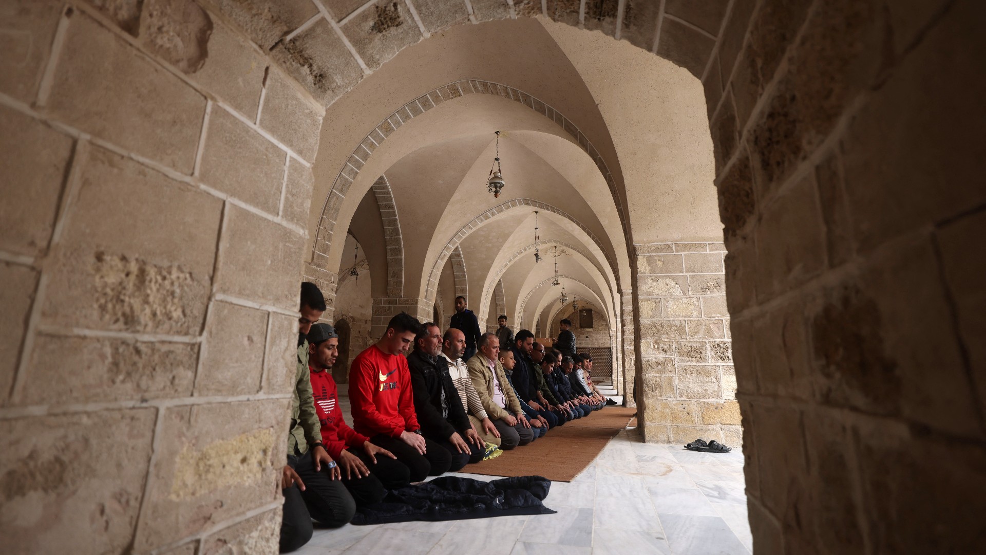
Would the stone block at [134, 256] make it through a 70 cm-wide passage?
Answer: Yes
